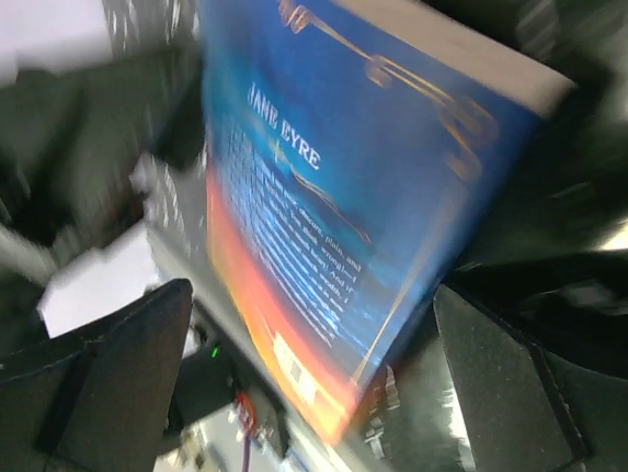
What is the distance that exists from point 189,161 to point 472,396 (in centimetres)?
18.3

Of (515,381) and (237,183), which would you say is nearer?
(515,381)

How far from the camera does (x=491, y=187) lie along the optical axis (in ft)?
0.311

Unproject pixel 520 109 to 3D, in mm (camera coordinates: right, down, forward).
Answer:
(40, -25, 83)

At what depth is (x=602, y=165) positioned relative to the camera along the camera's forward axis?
95 millimetres

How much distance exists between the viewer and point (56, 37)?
0.498 m

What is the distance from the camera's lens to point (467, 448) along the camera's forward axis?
0.549 ft

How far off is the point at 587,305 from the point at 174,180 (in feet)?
1.250

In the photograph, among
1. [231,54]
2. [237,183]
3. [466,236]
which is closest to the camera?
[466,236]

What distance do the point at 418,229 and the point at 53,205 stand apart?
113mm

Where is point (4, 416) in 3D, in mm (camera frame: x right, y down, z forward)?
(-44, 26, 61)

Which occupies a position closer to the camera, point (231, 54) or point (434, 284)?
point (434, 284)

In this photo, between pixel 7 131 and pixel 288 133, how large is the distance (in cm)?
8.7

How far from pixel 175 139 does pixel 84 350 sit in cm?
16.1

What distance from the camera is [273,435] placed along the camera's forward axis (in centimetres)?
36.6

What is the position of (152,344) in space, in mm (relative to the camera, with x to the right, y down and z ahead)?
(-43, 29, 114)

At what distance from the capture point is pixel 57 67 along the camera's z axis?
12.8 cm

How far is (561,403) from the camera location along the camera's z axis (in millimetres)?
74

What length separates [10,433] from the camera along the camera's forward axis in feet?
0.205

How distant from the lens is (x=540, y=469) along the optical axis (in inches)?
3.18

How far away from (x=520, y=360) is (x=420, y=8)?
0.083 meters

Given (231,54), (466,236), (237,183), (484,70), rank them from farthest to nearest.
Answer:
1. (237,183)
2. (231,54)
3. (466,236)
4. (484,70)

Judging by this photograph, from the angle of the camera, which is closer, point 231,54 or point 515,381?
point 515,381
